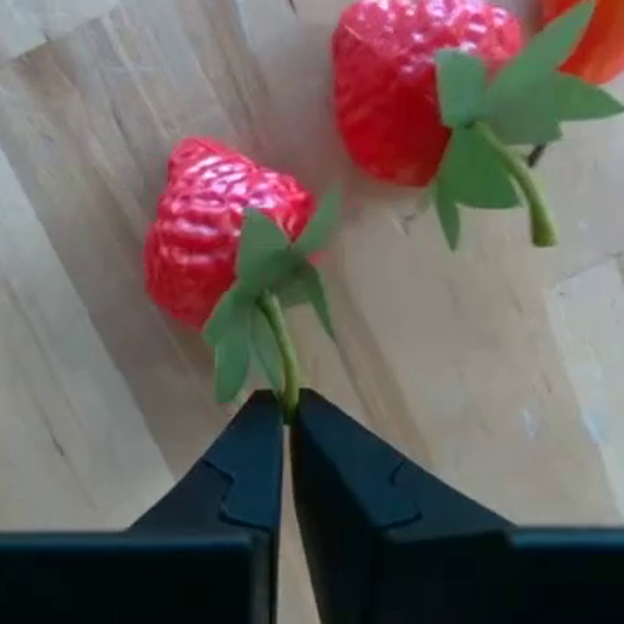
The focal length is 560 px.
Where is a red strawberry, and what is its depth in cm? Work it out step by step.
Location: (221, 184)
Edges: (180, 320), (252, 161)
Span in pixels = √((252 - 180)² + (320 - 161)²) = 175 px
Physical span ≈ 3.1 cm
Depth = focal length × physical span / span in pixels = 560 × 3.1 / 175 = 9.9 cm
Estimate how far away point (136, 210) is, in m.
0.114
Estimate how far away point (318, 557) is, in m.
0.082
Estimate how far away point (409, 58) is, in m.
0.086
